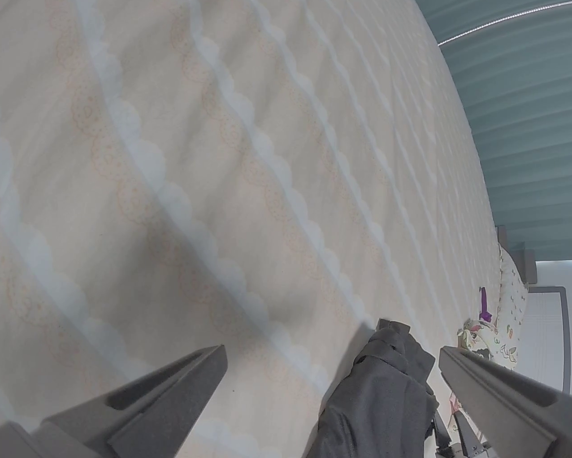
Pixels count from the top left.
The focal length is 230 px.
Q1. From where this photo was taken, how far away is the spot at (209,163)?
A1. 14.2 centimeters.

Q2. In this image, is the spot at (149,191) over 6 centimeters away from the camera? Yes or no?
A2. Yes.

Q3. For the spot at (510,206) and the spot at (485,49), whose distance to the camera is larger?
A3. The spot at (510,206).

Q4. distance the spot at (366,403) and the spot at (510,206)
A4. 179.1 centimeters.

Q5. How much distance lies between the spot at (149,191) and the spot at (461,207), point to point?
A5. 65.1 centimeters.

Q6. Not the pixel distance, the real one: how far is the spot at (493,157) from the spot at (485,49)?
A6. 66.1 centimeters.

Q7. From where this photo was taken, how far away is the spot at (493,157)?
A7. 106.8 centimeters.

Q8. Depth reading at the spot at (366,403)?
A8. 16.5 centimeters.

